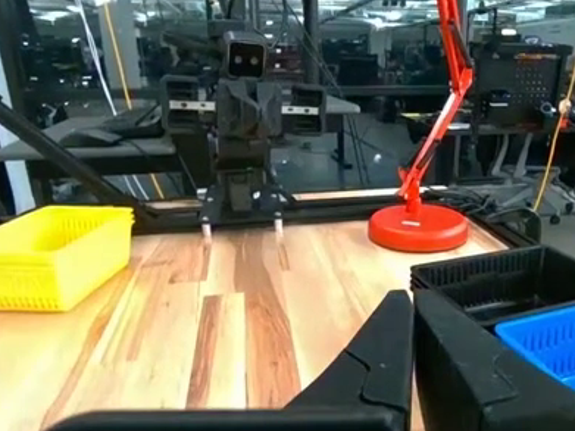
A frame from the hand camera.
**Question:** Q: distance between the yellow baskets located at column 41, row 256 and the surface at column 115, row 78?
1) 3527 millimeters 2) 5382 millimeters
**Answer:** 1

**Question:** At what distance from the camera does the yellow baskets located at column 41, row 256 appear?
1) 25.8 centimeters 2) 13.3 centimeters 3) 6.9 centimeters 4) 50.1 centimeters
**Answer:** 4

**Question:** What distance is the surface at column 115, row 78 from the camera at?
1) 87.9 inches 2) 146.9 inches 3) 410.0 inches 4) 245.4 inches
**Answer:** 2

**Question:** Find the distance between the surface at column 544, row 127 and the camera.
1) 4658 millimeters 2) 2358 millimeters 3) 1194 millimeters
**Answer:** 2

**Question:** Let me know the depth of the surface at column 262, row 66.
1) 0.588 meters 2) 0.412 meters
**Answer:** 1

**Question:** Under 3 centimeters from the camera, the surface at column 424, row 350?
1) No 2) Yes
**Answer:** 1

